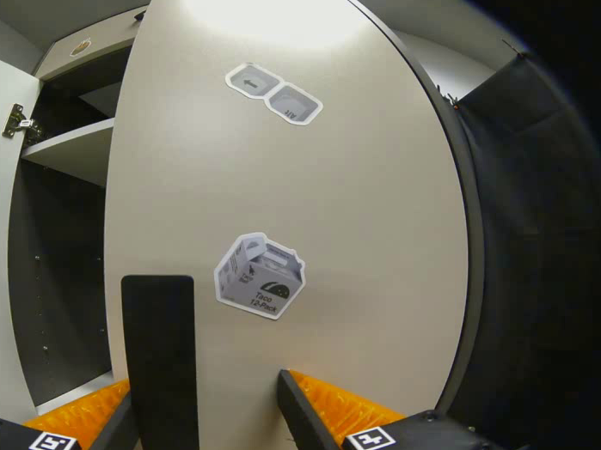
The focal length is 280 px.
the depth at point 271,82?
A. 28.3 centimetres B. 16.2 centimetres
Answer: B. 16.2 centimetres
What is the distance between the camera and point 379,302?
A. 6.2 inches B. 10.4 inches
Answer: A. 6.2 inches
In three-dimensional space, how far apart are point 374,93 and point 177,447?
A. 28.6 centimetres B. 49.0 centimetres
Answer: A. 28.6 centimetres
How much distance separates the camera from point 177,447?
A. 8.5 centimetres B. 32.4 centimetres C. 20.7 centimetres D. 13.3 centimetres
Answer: A. 8.5 centimetres
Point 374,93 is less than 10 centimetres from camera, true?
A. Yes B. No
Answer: B. No
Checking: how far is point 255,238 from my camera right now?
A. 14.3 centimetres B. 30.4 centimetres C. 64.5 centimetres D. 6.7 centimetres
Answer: A. 14.3 centimetres
